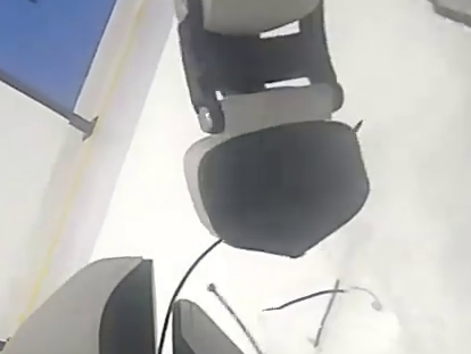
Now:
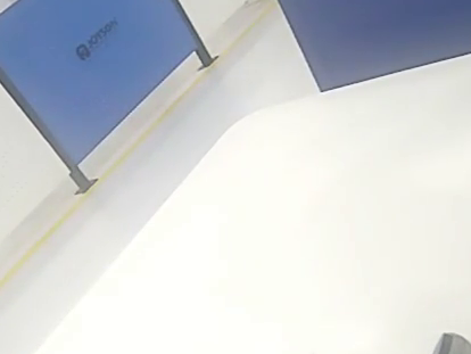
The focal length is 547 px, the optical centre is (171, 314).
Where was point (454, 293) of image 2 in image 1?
[446, 63]
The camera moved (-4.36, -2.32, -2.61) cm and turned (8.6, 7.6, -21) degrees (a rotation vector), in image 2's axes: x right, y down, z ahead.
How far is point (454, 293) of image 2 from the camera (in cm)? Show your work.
Same point in image 1: (446, 63)
Lens distortion: too large to triangulate
Estimated depth ≈ 36.3 cm
